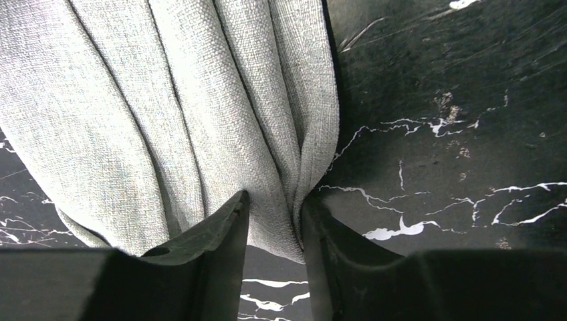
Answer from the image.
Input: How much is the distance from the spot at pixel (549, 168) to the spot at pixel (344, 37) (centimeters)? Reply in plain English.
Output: About 9.4 centimeters.
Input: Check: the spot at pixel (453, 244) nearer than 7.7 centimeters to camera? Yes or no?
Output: No
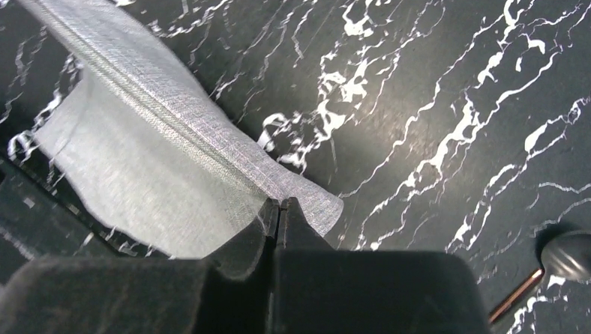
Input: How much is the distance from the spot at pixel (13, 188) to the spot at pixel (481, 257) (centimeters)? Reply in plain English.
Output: About 48.0 centimeters.
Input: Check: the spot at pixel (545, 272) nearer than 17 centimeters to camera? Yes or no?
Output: No
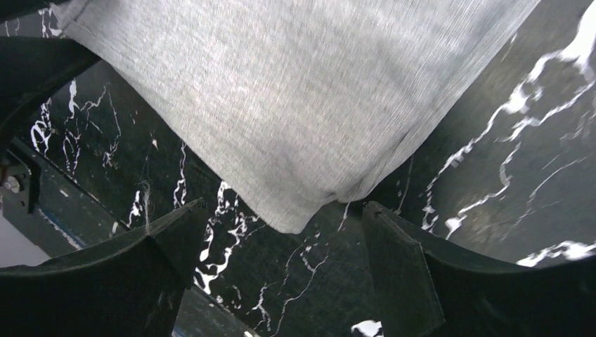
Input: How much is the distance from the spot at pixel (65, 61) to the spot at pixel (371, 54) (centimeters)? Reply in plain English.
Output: About 21.2 centimeters.
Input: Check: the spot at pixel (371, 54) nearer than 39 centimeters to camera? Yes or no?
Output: Yes
